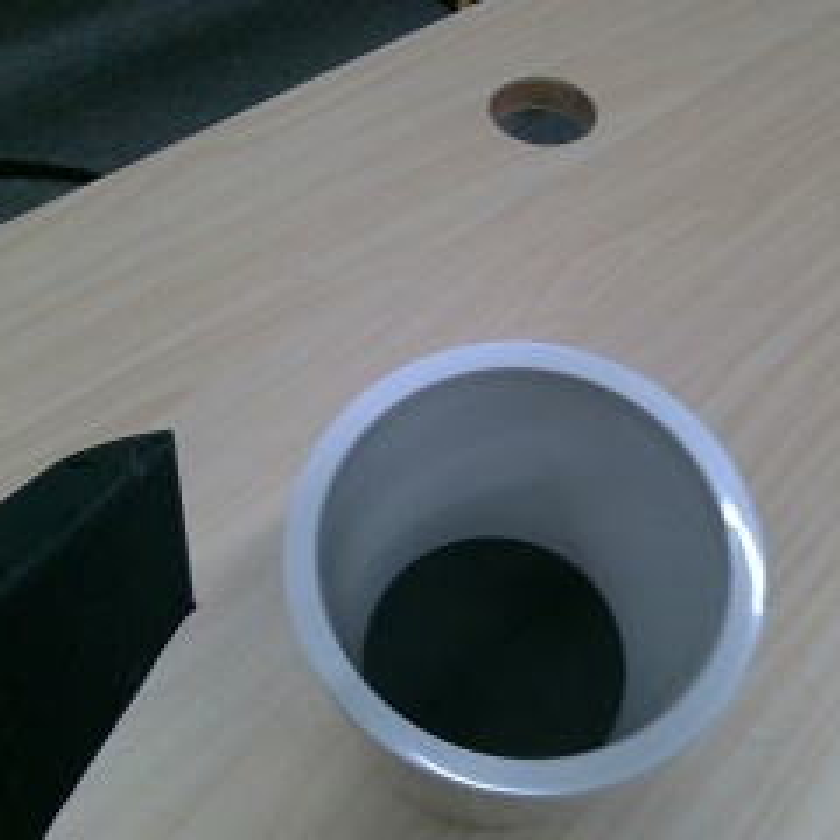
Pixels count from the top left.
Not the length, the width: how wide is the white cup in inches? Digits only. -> 3.3
